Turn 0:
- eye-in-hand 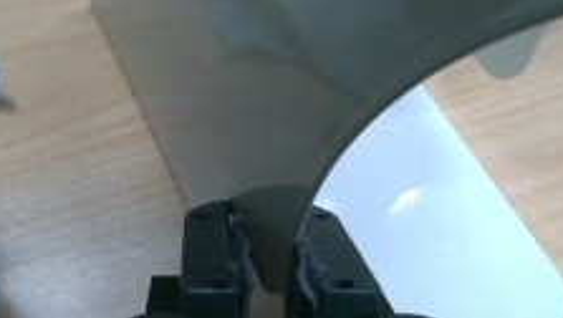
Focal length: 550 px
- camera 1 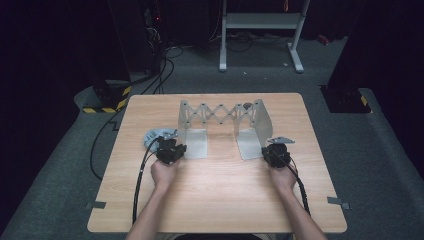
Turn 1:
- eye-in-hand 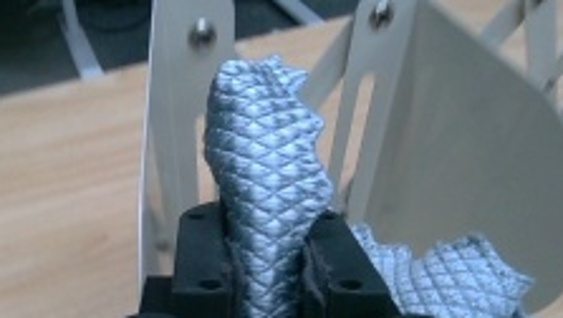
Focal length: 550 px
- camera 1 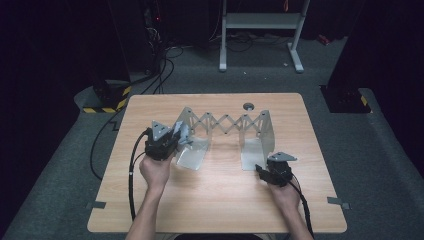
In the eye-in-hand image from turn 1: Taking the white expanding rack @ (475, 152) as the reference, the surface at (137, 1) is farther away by 1.729 m.
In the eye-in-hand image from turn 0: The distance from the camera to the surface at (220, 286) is 0.076 m.
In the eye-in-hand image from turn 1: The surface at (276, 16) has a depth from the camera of 1.892 m.
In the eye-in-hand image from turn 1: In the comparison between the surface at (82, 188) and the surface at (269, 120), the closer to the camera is the surface at (269, 120).
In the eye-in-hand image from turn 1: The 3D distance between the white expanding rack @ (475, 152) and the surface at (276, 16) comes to 1.737 m.
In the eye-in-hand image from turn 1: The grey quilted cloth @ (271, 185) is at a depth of 0.098 m.
